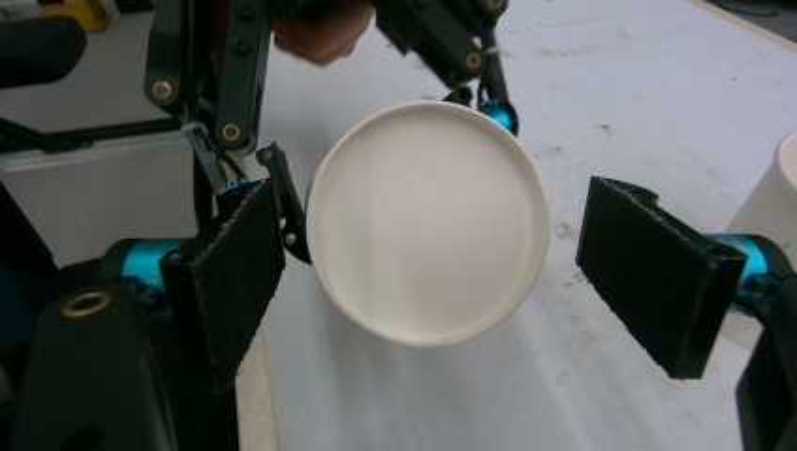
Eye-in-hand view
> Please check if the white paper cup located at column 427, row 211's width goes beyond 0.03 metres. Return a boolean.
true
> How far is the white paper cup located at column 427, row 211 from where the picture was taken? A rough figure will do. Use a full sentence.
The z-distance from the camera to the white paper cup located at column 427, row 211 is 0.10 metres.
